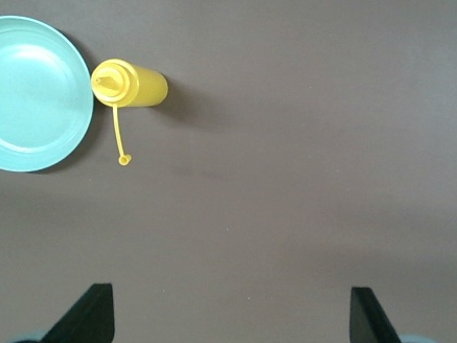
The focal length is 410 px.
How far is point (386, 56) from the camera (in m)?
0.526
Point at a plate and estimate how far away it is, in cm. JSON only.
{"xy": [16, 99], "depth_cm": 53.5}
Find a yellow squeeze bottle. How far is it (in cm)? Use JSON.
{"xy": [123, 84], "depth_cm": 39.0}
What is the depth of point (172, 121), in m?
0.540
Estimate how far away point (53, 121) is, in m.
0.538
